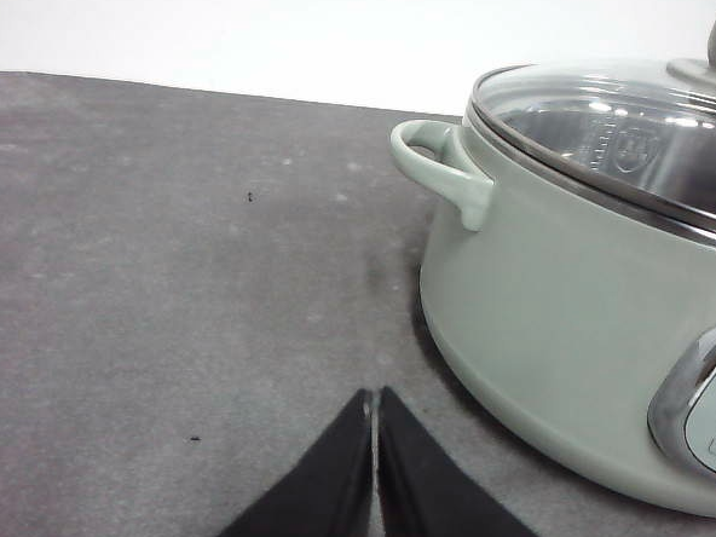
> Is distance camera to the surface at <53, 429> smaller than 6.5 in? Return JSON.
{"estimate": false}
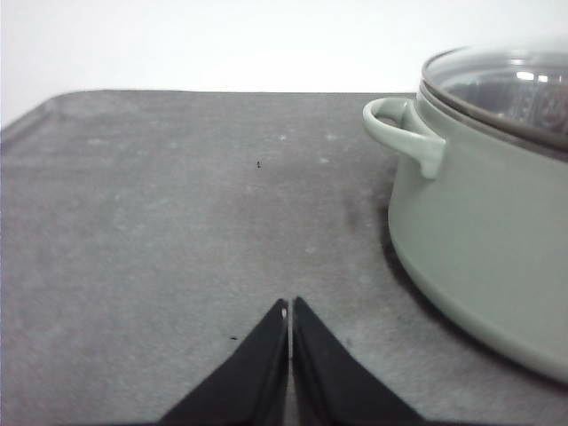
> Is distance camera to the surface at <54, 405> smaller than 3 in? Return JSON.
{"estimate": false}
